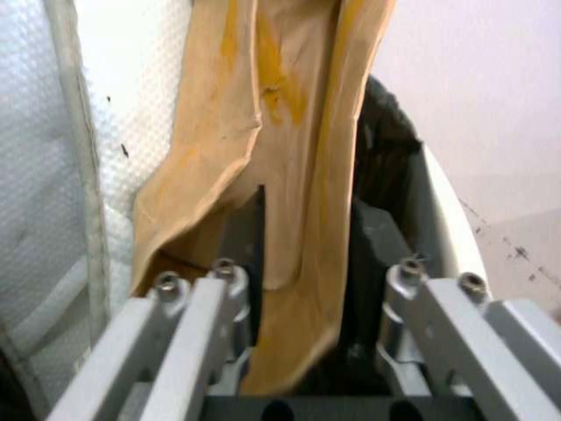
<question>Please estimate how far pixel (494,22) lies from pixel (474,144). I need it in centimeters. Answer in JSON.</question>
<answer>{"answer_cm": 16.8}</answer>
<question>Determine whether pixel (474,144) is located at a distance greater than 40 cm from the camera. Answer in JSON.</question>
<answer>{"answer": true}</answer>
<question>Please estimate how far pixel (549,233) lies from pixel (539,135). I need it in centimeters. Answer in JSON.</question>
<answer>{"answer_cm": 14.5}</answer>
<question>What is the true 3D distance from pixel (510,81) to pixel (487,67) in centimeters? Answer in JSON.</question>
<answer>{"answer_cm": 4.3}</answer>
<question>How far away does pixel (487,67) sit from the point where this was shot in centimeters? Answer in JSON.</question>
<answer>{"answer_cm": 54.2}</answer>
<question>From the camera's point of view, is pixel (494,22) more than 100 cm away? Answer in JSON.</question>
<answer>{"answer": false}</answer>
